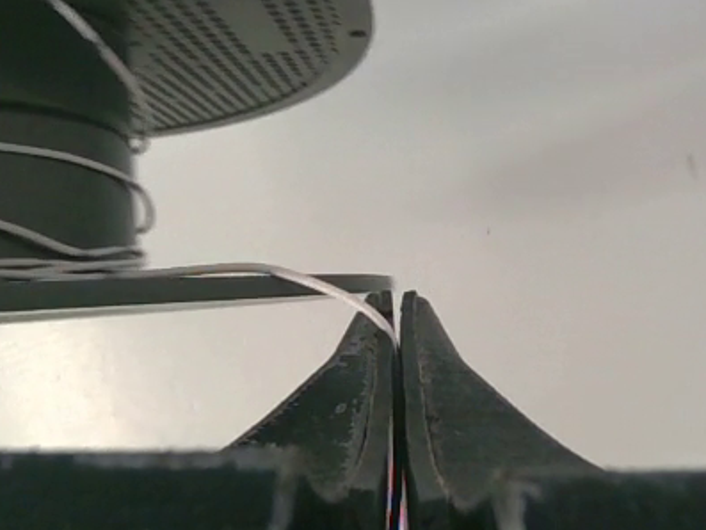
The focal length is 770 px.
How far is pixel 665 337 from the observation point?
386mm

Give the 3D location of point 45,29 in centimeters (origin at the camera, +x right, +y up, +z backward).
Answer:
(-6.0, 4.7, -15.2)

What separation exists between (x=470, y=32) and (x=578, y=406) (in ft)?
0.681

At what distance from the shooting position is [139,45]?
0.171m

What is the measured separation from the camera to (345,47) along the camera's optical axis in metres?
0.183

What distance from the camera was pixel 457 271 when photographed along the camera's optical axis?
1.317 feet

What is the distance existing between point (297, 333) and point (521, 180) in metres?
0.143

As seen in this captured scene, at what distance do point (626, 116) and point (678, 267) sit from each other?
0.085 m

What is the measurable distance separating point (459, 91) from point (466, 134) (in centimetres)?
2.4

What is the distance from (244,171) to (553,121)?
0.169 metres

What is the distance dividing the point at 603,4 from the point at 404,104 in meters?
0.123

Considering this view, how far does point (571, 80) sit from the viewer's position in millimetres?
404

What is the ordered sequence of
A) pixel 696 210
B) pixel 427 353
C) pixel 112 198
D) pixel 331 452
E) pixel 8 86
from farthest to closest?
pixel 696 210 > pixel 112 198 > pixel 8 86 > pixel 427 353 > pixel 331 452

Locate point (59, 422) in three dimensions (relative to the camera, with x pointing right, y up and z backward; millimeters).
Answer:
(-153, -82, -419)

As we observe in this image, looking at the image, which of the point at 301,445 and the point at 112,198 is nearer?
the point at 301,445

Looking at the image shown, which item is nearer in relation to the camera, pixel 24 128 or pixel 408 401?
pixel 408 401

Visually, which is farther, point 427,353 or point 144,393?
point 144,393

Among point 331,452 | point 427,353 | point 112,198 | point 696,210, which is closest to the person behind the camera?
point 331,452

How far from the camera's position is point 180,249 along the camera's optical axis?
420 millimetres

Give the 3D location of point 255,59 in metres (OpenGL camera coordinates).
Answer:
(-0.023, 0.049, -0.183)

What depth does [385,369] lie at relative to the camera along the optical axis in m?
0.106

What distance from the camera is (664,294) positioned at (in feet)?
1.272

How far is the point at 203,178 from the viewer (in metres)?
0.422
